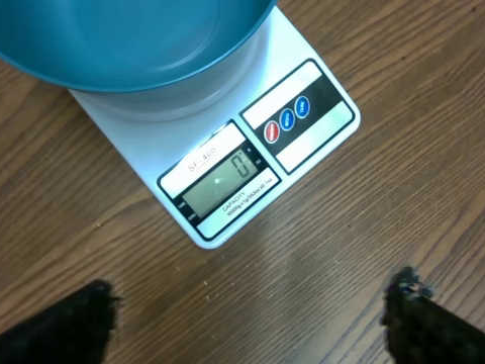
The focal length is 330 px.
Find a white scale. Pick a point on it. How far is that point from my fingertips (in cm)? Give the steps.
Where the fingertips would meet: pixel (250, 299), depth ≈ 9.5 cm
White scale: pixel (219, 137), depth ≈ 22.5 cm
Forward = object depth - fingertip depth = 22.5 - 9.5 = 13.0 cm
Right of the fingertips ≈ -2.3 cm
Down from the fingertips ≈ -6.5 cm
Straight-line distance = √(forward² + right² + down²) = √(13.0² + (-2.3)² + (-6.5)²) = 14.7 cm
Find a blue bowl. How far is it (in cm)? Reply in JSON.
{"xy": [98, 46], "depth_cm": 20.9}
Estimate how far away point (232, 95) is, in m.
0.23
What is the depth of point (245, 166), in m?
0.23
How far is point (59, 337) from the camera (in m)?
0.07
